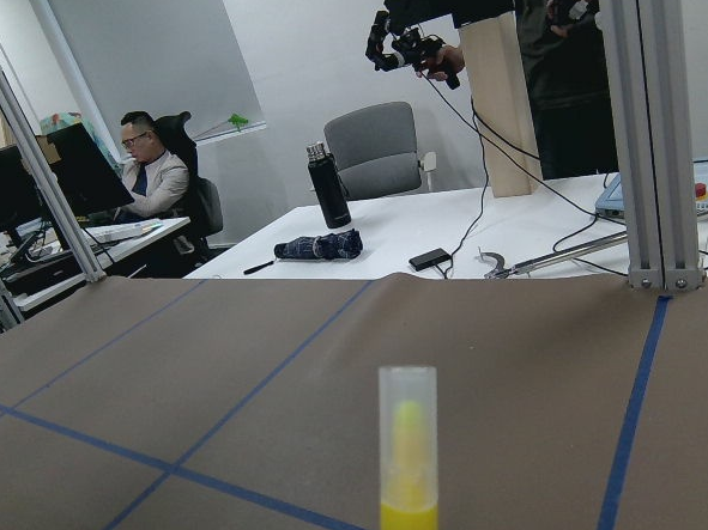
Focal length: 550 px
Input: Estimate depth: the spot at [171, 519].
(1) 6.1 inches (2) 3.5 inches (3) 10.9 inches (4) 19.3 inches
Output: (4) 19.3 inches
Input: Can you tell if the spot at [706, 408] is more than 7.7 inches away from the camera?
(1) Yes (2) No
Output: (1) Yes
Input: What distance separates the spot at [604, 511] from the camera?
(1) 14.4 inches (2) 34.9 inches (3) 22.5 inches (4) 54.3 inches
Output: (1) 14.4 inches
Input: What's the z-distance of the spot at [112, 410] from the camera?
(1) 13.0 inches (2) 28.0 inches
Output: (2) 28.0 inches
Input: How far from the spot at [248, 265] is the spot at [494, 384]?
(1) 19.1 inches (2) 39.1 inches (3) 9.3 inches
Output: (2) 39.1 inches
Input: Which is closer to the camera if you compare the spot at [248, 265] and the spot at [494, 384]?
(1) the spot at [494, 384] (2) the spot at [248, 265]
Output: (1) the spot at [494, 384]
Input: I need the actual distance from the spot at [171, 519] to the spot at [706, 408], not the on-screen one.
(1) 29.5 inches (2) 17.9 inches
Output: (2) 17.9 inches
